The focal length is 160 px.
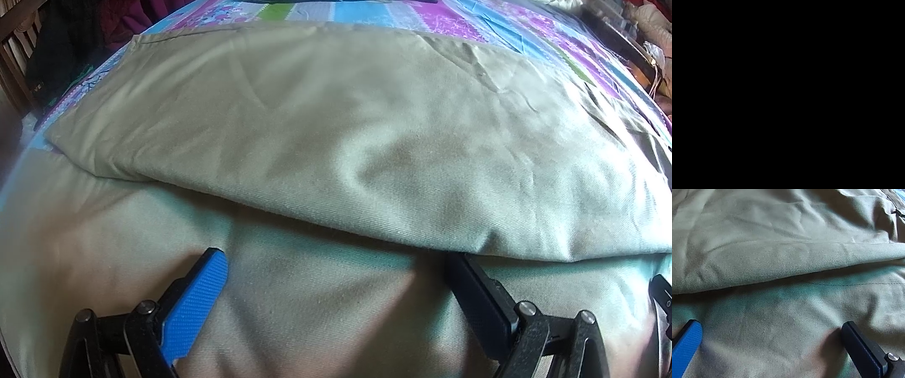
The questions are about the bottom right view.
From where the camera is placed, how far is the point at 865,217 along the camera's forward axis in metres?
0.171

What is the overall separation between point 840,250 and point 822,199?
0.326 feet

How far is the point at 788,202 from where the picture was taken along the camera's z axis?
172mm

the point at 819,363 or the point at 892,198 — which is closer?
the point at 819,363

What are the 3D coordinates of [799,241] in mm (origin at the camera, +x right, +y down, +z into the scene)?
(10, -35, 135)

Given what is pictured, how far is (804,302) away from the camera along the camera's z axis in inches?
4.69

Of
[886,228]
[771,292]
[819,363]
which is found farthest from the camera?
[886,228]

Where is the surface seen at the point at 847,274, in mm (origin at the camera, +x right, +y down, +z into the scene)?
(51, -7, 133)

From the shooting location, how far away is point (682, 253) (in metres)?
0.109

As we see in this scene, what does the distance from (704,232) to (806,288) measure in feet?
0.334

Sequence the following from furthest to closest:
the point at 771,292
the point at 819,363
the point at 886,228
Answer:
the point at 886,228
the point at 771,292
the point at 819,363

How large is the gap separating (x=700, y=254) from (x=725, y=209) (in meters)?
0.085

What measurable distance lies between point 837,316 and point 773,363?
56 millimetres

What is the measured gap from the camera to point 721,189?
195 mm

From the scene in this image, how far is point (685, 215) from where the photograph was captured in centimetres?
14.6

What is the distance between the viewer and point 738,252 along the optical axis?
0.370 ft

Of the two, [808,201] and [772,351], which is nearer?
[772,351]

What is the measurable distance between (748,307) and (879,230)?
17.2cm

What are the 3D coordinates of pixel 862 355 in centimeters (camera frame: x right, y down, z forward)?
(4.2, 4.1, 7.9)

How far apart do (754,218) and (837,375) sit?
15.4 centimetres

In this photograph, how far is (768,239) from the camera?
5.39 inches

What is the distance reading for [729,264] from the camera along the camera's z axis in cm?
10.7

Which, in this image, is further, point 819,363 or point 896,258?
point 896,258
